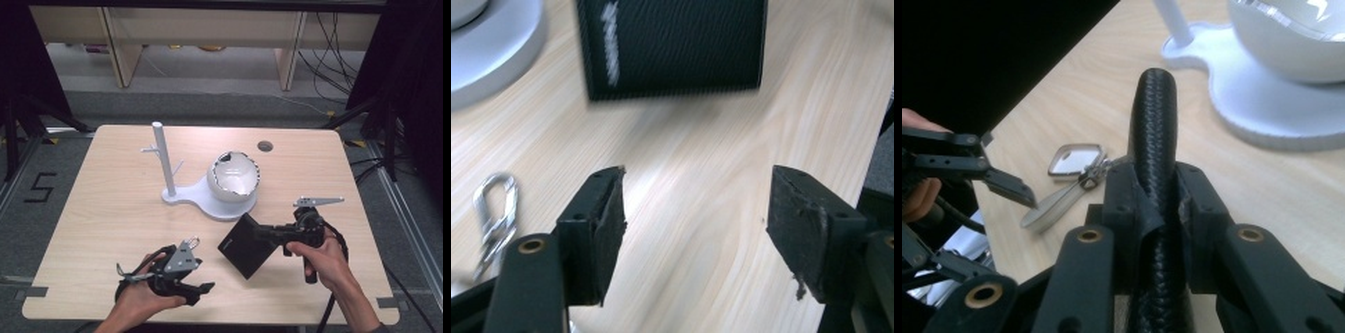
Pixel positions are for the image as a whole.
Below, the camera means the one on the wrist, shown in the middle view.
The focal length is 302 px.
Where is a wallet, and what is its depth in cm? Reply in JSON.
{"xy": [671, 44], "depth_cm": 14.2}
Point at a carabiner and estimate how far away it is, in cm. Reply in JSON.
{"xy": [495, 214], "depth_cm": 17.0}
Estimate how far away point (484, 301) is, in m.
0.065
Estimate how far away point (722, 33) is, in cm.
14.6
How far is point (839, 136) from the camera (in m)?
0.205
